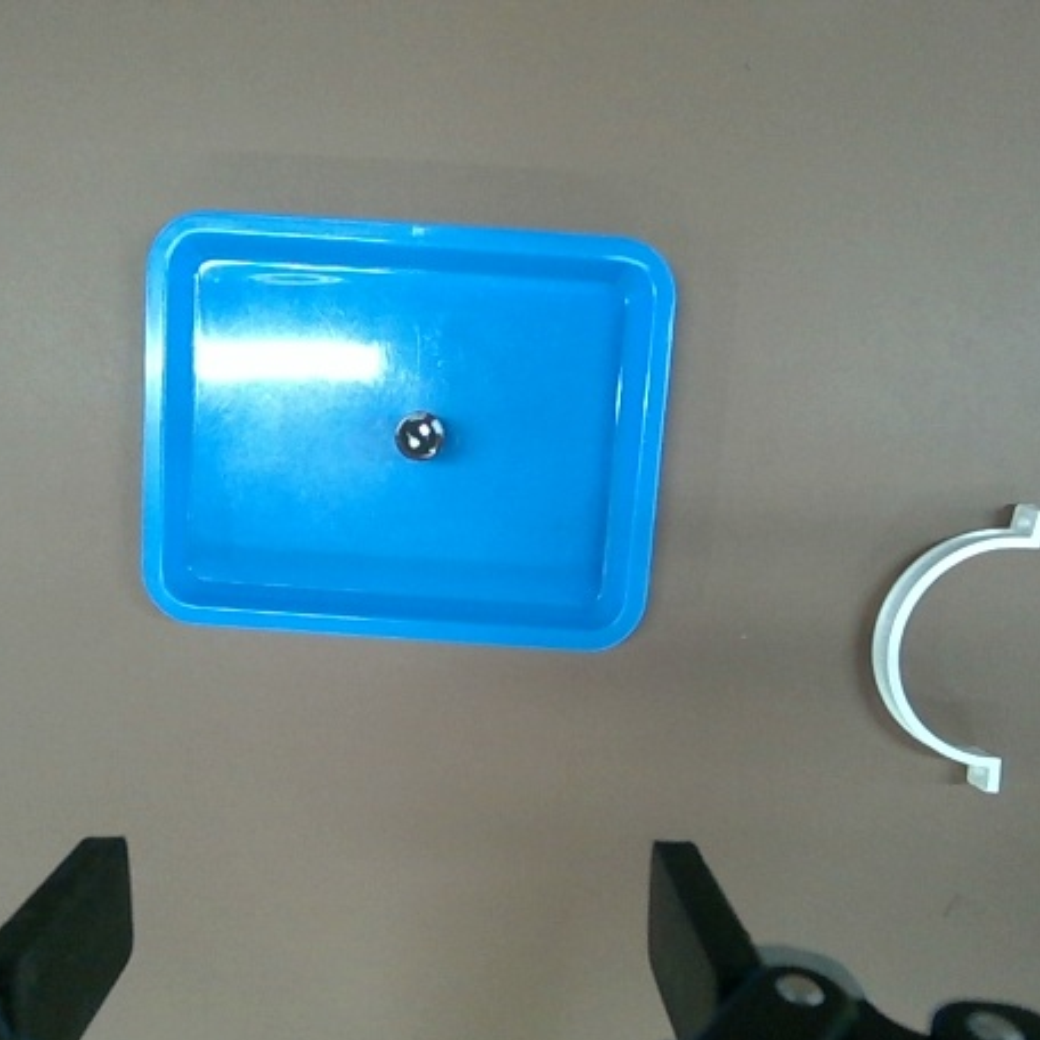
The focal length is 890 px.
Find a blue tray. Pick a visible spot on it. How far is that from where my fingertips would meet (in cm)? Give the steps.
Where the fingertips would meet: pixel (389, 891), depth ≈ 16.4 cm
Blue tray: pixel (279, 537), depth ≈ 60.4 cm
Ahead = object depth - fingertip depth = 60.4 - 16.4 = 44.0 cm
Right of the fingertips ≈ -10.3 cm
Down from the fingertips ≈ -7.6 cm
Straight-line distance = √(ahead² + right² + down²) = √(44.0² + (-10.3)² + (-7.6)²) = 45.8 cm
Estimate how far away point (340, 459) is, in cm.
59.6
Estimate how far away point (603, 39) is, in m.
0.558
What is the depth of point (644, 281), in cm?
55.2
